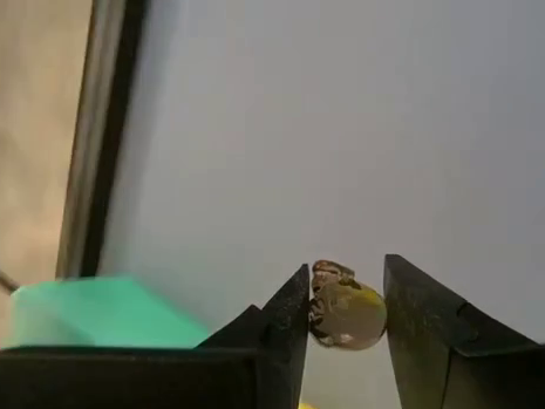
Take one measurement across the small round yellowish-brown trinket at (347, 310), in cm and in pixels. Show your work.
Real size: about 2.0 cm
Edge pixels: (345, 349), (351, 270)
Size in the image = sqrt((351 - 345)^2 + (349 - 270)^2) = 79 px
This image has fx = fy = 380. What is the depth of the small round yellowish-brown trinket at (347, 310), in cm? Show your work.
Distance = focal length * real size / size in the image = 380 * 2.0 / 79 = 9.6 cm
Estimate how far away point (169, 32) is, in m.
0.246
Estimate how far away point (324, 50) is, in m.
0.200
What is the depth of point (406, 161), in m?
0.188
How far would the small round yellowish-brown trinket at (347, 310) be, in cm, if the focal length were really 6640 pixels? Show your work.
Distance = focal length * real size / size in the image = 6640 * 2.0 / 79 = 168.1 cm
